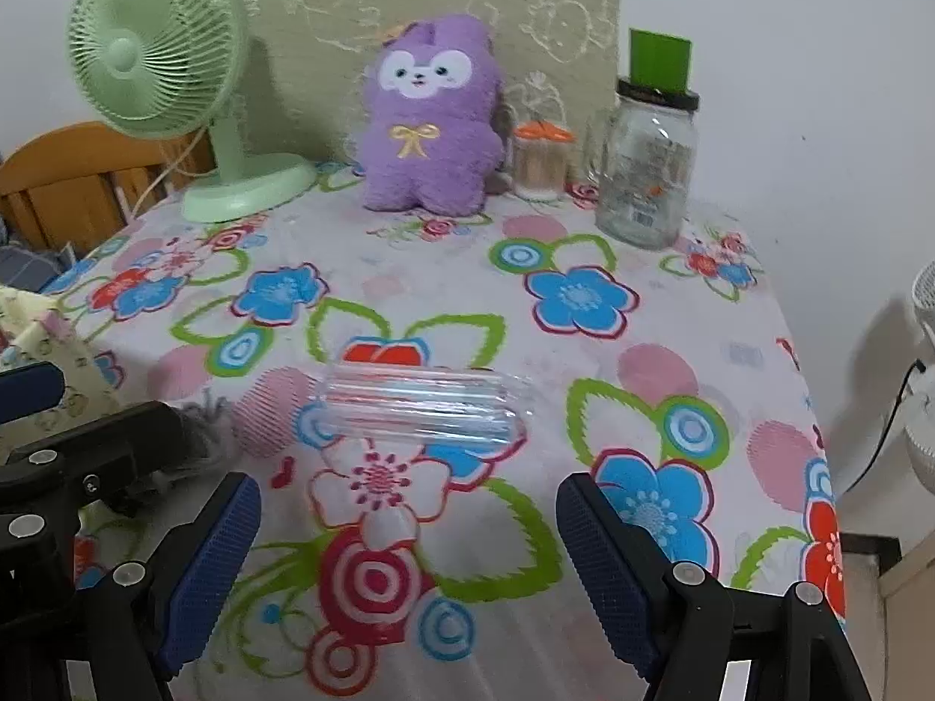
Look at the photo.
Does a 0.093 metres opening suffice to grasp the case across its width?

yes

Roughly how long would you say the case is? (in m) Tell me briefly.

Estimated 0.107 metres.

